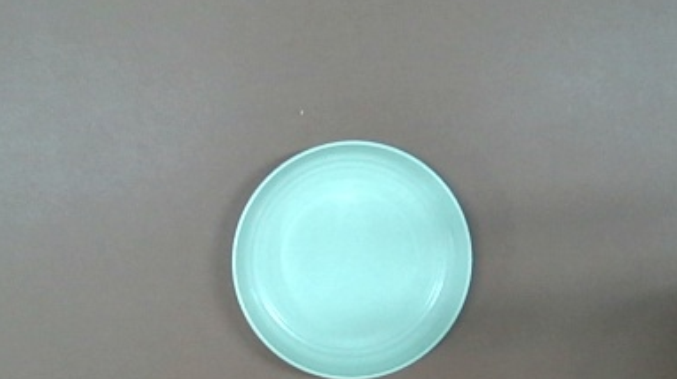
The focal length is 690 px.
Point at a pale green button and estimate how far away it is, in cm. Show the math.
Position in the image: (351, 248)
Edges: (233, 261), (470, 261)
Span in the image = 470 − 233 = 237 px
Physical span ≈ 18.3 cm
Depth = focal length × physical span / span in the image = 690 × 18.3 / 237 = 53.3 cm
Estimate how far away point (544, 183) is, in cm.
53.6
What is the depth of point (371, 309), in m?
0.546
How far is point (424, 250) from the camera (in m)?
0.538
